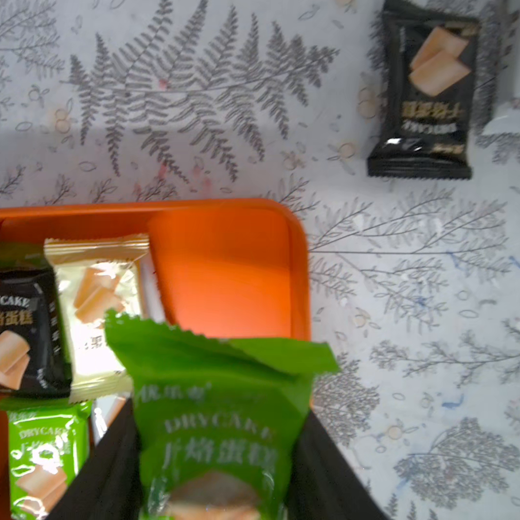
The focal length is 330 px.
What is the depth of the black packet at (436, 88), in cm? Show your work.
Physical span ~ 4.3 cm
Opposite edges: (387, 86), (474, 91)
Apparent span = sqrt((474 - 387)**2 + (91 - 86)**2) = 87 px
Distance = focal length * physical span / apparent span = 330 * 4.3 / 87 = 16.3 cm
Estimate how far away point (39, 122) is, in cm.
19.9
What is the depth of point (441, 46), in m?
0.168
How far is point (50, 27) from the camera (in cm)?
19.3
